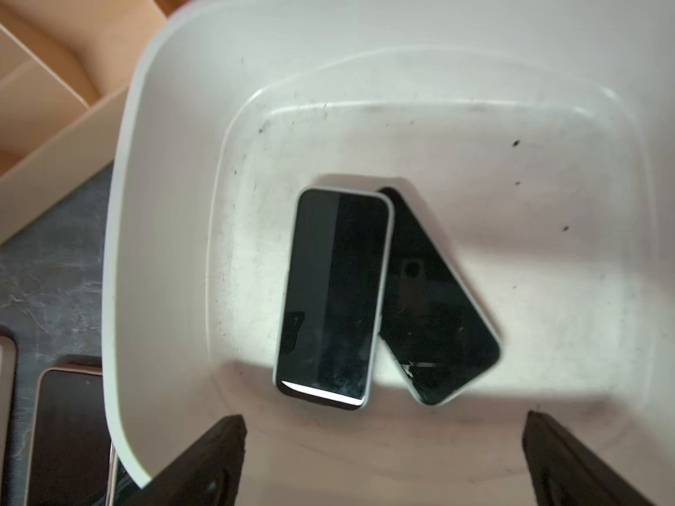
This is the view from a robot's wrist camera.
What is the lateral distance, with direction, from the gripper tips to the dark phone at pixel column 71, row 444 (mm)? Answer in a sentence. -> Measured left/right from the fingertips, the dark phone at pixel column 71, row 444 sits 255 mm left.
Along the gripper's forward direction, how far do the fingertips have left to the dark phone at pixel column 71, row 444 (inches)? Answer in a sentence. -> The forward offset of the dark phone at pixel column 71, row 444 from the gripper's fingertips along the gripper's axis is 3.7 in.
